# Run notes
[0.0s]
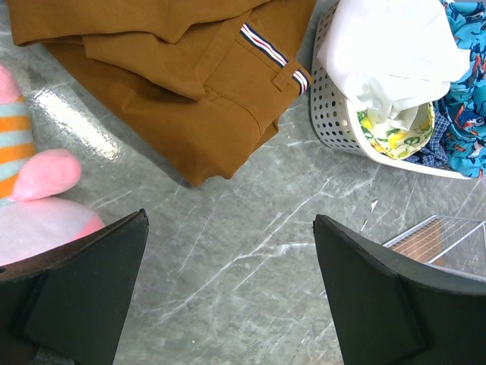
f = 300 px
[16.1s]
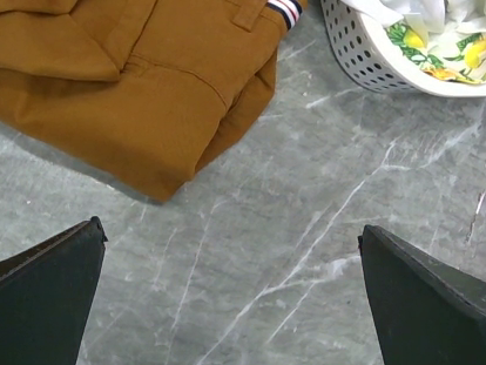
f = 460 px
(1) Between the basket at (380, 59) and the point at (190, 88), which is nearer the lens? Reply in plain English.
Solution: Going with the point at (190, 88).
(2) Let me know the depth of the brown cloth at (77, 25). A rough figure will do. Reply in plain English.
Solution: Roughly 255 mm.
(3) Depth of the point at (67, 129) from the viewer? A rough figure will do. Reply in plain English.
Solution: Looks like 255 mm.
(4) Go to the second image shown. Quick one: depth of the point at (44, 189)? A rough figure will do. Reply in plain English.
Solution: Approximately 303 mm.
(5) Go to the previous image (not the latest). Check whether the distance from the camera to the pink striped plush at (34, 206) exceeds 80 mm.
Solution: yep
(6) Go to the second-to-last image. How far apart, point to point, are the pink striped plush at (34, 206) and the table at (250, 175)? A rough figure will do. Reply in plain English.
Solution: Around 216 mm, point to point.
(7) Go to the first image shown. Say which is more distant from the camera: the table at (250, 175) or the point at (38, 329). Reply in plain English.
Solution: The table at (250, 175), by depth.
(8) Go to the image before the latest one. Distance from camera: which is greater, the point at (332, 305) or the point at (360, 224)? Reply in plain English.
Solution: The point at (360, 224) is the farther one.
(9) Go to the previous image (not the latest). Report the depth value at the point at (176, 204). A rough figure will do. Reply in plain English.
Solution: Approximately 302 mm.
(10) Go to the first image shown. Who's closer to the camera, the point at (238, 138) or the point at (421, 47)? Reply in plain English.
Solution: I'd say the point at (238, 138).
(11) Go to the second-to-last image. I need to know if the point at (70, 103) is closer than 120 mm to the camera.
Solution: nope
